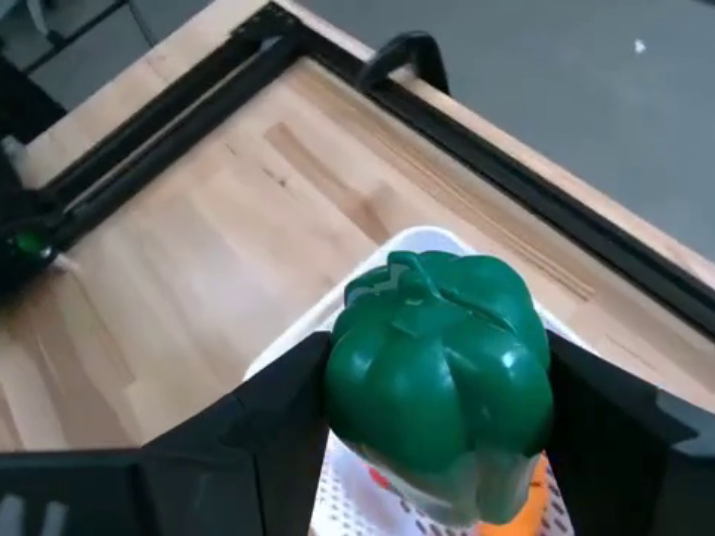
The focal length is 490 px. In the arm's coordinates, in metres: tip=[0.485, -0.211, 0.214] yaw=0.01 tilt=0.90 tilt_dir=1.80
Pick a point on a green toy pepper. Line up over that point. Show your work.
Green toy pepper: pixel (441, 365)
Going straight down, the gripper lands at: (437, 350)
Gap right in the picture ≈ 0.005 m
Gap up in the picture ≈ -0.012 m
Picture right, in the arm's axes = (cos(yaw), sin(yaw)) = (cos(0.01), sin(0.01)) = (1.000, 0.010)
Picture up, in the arm's axes = (-sin(yaw), cos(yaw)) = (-0.010, 1.000)
Move = gap right × picture right + gap up × picture up = 0.005 × (1.000, 0.010) + (-0.012) × (-0.010, 1.000) = (0.005, -0.012) m
New position = tip + move = (0.485, -0.211) + (0.005, -0.012) = (0.490, -0.223) m
Distance to move = √(0.005² + (-0.012)²) = 0.013 m
Lined up before moving (within 0.02 m)? 0.013 < 0.02, so yes
